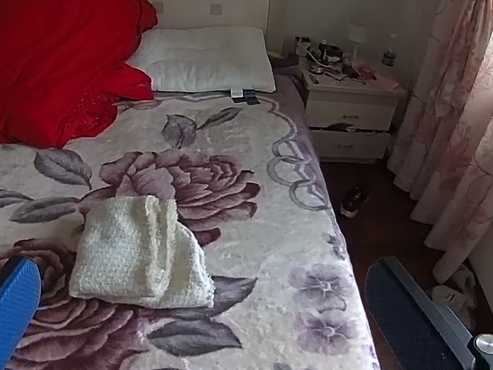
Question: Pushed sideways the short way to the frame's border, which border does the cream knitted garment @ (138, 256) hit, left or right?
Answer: left

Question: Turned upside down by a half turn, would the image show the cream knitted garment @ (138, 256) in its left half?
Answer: no

